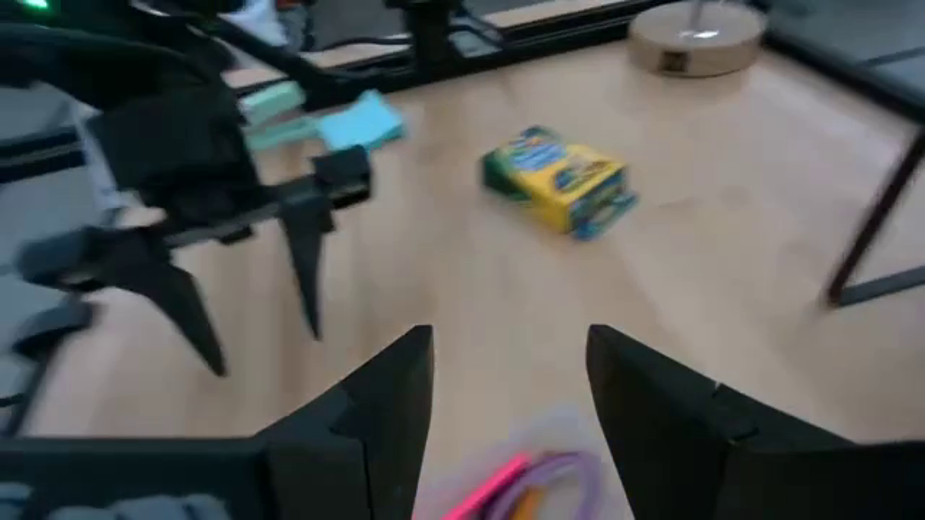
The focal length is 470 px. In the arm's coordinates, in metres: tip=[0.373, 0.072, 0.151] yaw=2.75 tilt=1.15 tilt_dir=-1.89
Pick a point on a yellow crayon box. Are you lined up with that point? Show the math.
Yellow crayon box: at (551, 174)
Where the gripper would land if lowered vertically: below the picture
Offset right in the picture ≈ 0.038 m
Offset up in the picture ≈ 0.247 m
Picture right, in the arm's axes = (cos(yaw), sin(yaw)) = (cos(2.75), sin(2.75)) = (-0.924, 0.382)
Picture up, in the arm's axes = (-sin(yaw), cos(yaw)) = (-0.382, -0.924)
Move = offset right × picture right + offset up × picture up = 0.038 × (-0.924, 0.382) + 0.247 × (-0.382, -0.924) = (-0.129, -0.214) m
Target = tip + move = (0.373, 0.072) + (-0.129, -0.214) = (0.244, -0.142) m
Length of the move = √((-0.129)² + (-0.214)²) = 0.250 m
Lined up (within 0.02 m)? 0.250 ≥ 0.02, so no
